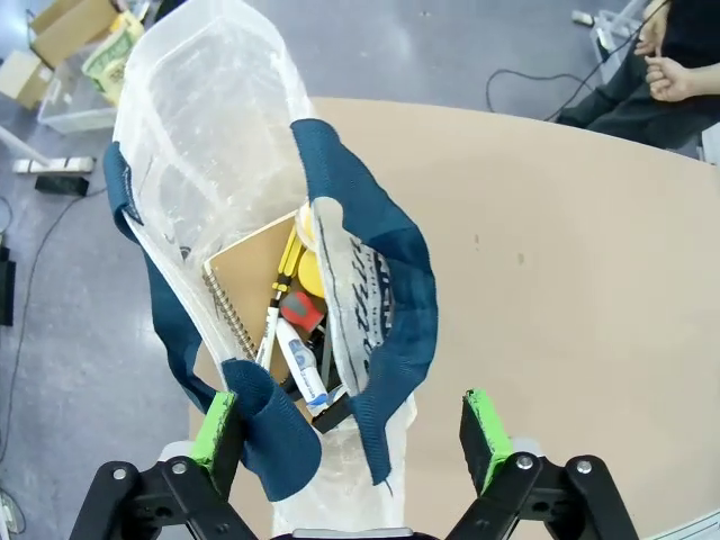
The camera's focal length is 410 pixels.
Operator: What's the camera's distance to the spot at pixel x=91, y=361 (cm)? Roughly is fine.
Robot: 127 centimeters
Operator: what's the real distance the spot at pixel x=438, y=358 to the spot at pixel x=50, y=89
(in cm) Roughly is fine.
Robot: 194 centimeters
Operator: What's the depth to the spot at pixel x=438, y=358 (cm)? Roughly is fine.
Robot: 45 centimeters
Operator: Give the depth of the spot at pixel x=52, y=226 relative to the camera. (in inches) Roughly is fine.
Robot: 53 inches
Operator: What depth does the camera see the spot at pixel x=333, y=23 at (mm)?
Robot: 1480 millimeters
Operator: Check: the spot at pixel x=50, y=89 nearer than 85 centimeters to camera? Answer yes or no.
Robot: No
